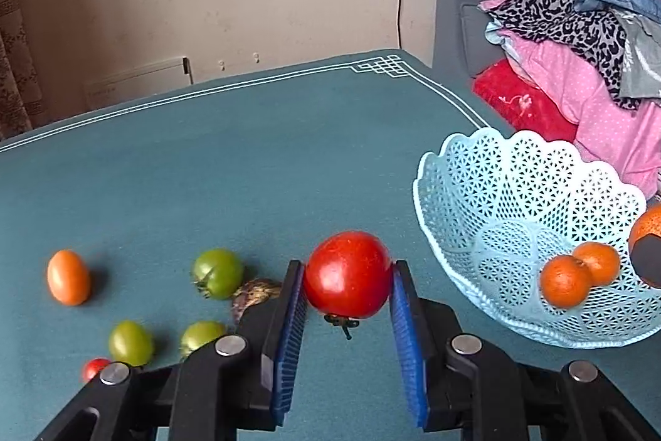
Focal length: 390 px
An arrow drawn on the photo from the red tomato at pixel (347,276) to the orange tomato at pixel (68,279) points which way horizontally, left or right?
left
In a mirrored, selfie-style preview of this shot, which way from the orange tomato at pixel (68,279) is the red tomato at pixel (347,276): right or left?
left
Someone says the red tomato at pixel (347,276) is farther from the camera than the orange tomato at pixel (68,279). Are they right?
no
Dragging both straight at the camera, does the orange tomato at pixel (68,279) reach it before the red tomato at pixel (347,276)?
no
